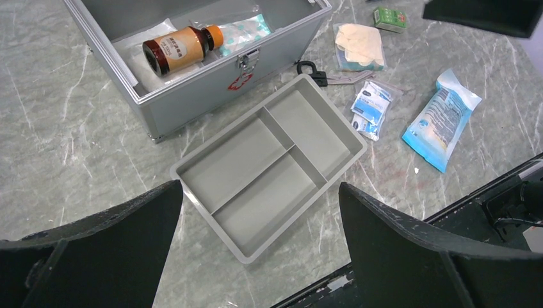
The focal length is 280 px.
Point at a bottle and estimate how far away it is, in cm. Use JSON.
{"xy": [172, 51], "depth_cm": 33.1}
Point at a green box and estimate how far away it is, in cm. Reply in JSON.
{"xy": [389, 18], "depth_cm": 49.7}
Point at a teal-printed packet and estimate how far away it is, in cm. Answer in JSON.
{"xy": [434, 131], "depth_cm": 46.4}
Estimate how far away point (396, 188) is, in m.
0.428
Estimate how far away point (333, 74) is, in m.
0.456
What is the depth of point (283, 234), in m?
0.366
